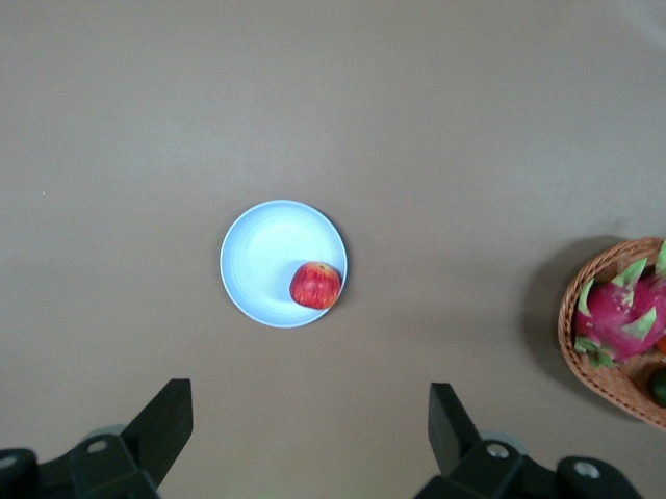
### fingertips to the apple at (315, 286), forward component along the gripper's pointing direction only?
Approx. 41.8 cm

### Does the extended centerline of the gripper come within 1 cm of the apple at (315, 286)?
No

